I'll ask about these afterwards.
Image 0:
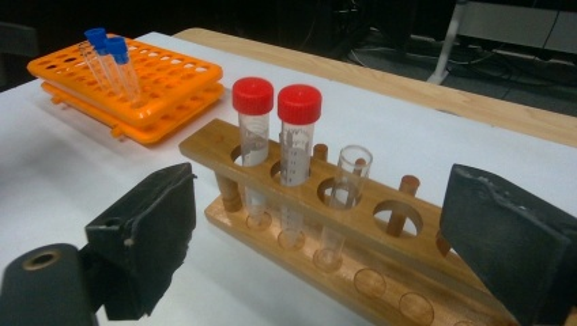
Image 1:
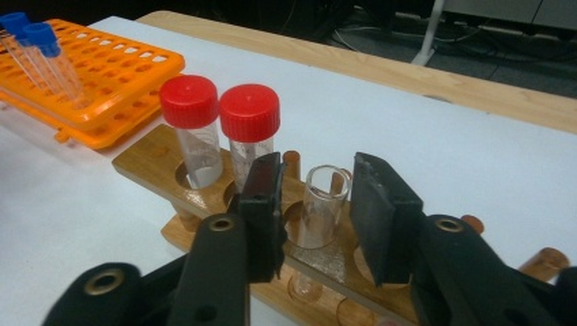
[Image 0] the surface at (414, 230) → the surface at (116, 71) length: 11.9 inches.
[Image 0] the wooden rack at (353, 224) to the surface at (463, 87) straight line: 67.0 inches.
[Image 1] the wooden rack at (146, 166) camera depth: 5.7 inches.
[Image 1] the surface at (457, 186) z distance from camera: 9.1 inches.
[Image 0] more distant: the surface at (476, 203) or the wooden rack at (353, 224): The wooden rack at (353, 224).
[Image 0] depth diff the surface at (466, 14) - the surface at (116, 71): 43.1 inches.
